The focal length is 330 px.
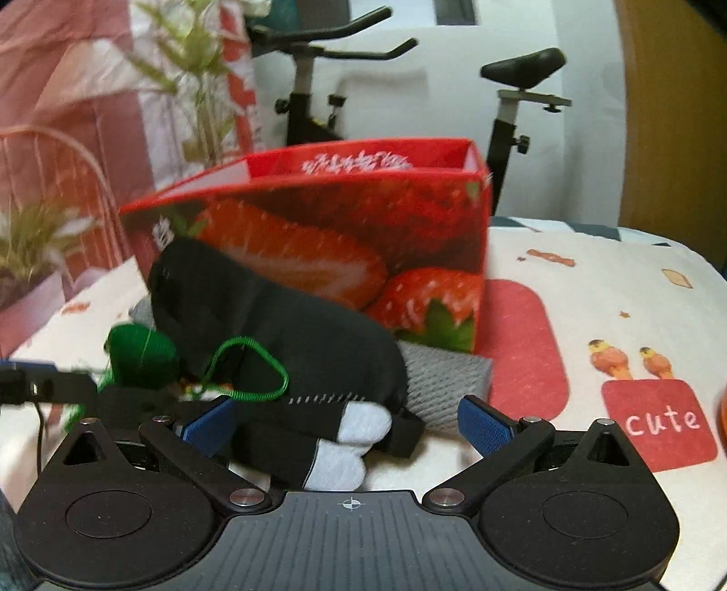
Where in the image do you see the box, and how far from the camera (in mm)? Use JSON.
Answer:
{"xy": [346, 227], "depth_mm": 200}

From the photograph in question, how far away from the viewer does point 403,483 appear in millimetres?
160

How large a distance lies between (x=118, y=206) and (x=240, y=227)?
459mm

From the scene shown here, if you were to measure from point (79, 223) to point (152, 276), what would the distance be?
34.1cm

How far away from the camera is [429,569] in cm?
3.9

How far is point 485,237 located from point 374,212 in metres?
0.07

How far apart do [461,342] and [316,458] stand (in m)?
0.13

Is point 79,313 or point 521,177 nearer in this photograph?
point 79,313

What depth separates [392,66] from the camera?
3.082ft

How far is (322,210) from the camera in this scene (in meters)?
0.20

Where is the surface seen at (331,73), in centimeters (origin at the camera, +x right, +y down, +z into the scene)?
(-5.8, -90.0, 101.3)

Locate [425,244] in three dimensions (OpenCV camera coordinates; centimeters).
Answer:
(4.5, -4.2, 19.0)

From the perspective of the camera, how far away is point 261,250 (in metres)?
0.23

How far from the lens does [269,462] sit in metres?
0.15

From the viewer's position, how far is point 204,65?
581 millimetres

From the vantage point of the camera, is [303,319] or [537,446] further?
[303,319]

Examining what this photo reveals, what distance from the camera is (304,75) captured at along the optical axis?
0.81 meters

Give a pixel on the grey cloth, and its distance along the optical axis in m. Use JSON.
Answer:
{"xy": [445, 381], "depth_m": 0.176}

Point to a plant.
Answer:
(37, 237)

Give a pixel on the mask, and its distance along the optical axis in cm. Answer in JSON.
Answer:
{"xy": [281, 327], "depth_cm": 21.5}

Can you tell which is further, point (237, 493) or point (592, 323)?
point (592, 323)
